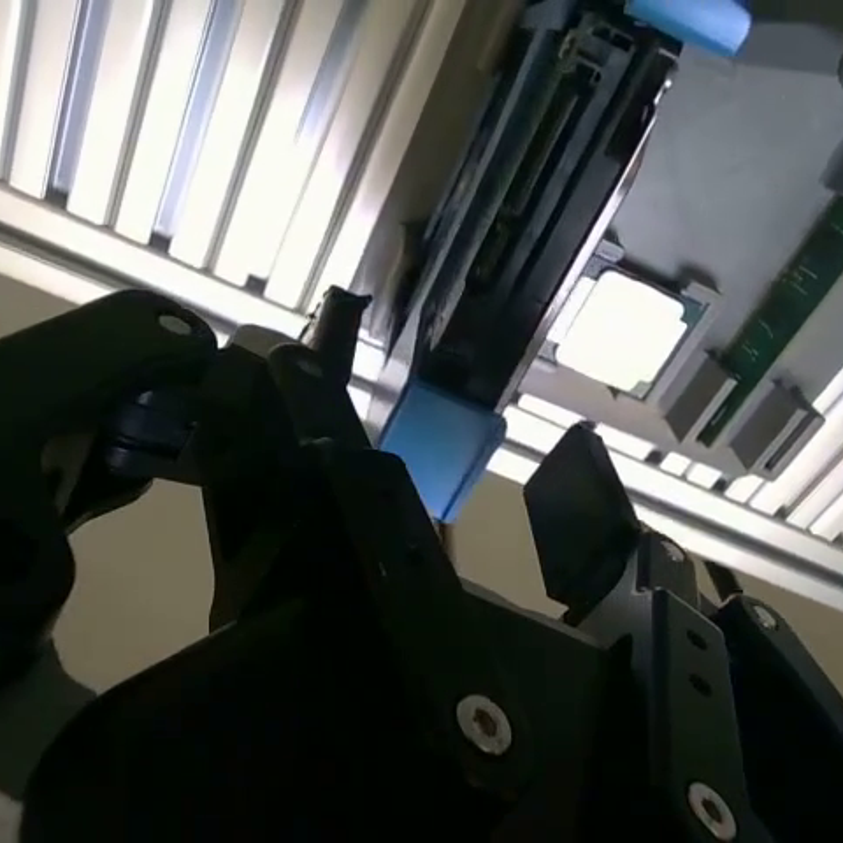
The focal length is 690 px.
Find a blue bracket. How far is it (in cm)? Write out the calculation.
Pixel: (446, 438)
Edge pixels: (386, 424), (482, 474)
Size in pixels = sqrt((482 - 386)^2 + (474 - 424)^2) = 108 px
True size ≈ 2.2 cm
Depth = focal length * true size / size in pixels = 690 * 2.2 / 108 = 14.1 cm
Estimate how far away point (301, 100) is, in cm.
24.7
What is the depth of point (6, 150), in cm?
25.5
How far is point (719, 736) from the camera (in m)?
0.074
